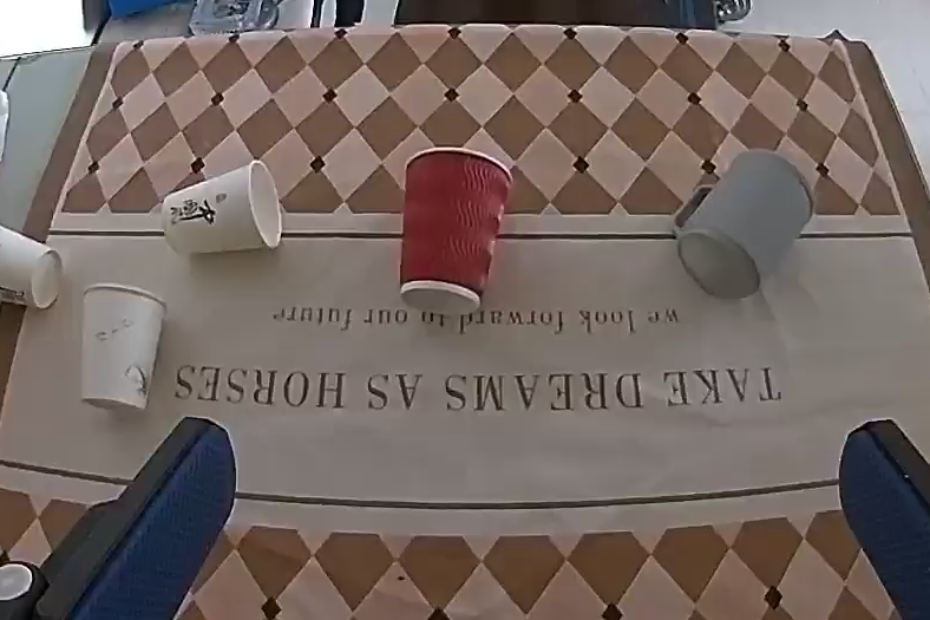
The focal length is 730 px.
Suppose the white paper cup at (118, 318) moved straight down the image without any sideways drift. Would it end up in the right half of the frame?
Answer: no
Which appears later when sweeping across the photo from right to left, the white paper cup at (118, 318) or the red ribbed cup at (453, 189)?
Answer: the white paper cup
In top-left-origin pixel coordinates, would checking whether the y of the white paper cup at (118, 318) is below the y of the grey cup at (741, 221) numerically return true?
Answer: no
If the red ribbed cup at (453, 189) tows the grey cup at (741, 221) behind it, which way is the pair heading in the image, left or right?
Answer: left
